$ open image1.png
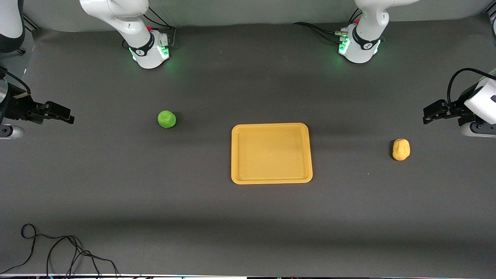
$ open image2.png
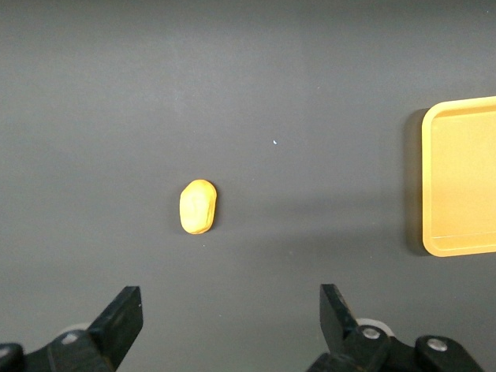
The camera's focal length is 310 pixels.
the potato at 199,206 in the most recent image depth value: 49.6 cm.
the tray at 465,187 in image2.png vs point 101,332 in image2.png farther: The tray at 465,187 in image2.png.
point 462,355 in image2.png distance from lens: 9.1 cm.
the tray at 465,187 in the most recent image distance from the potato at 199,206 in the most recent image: 46.1 cm.
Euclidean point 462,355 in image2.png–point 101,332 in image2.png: 12.3 cm.
